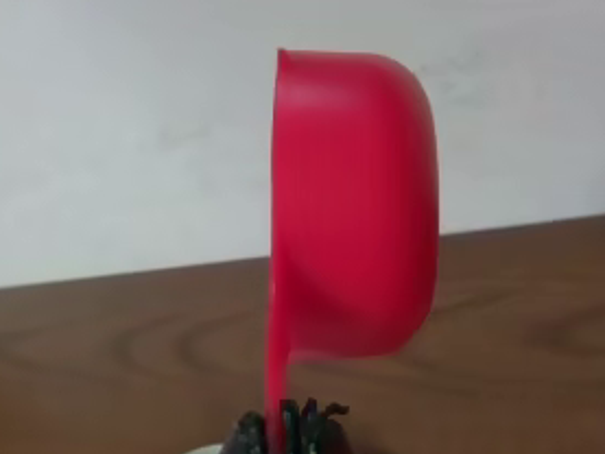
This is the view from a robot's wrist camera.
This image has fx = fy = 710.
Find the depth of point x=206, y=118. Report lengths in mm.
581 millimetres
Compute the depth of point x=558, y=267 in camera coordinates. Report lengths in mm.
497 millimetres
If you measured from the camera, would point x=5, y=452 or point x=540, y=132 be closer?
Point x=540, y=132
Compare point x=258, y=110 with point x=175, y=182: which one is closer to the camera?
Point x=258, y=110
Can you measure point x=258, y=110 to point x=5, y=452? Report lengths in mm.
382 millimetres
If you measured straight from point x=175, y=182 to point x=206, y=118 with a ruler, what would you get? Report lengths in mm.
88 millimetres
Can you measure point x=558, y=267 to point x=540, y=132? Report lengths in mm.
94 millimetres
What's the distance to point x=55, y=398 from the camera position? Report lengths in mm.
652 millimetres
